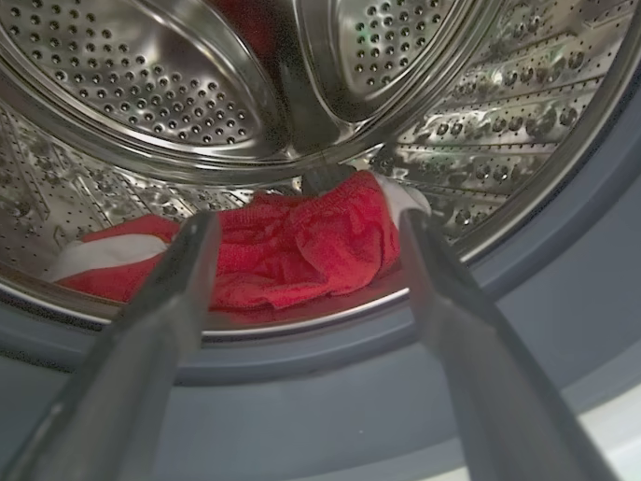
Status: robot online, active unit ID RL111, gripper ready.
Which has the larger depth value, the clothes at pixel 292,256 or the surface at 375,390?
clothes at pixel 292,256

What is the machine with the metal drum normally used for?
Washing or drying laundry

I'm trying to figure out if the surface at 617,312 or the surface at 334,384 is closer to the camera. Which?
surface at 617,312

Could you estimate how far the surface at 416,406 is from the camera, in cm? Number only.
21.6

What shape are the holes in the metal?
Small and round

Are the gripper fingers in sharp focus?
No, the gripper fingers look blurry.

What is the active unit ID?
RL111

